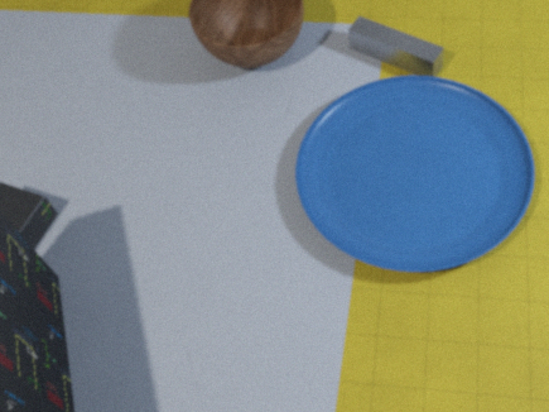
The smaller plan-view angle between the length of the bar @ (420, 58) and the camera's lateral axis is 34 deg.
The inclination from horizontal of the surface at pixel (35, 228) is 90 deg.
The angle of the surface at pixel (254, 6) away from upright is 37 deg.
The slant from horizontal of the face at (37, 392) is 90 deg.
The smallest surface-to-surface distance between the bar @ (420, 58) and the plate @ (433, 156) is 0.6 centimetres.
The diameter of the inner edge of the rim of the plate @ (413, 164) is 15.8 centimetres.
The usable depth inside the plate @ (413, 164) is 0.9 centimetres.
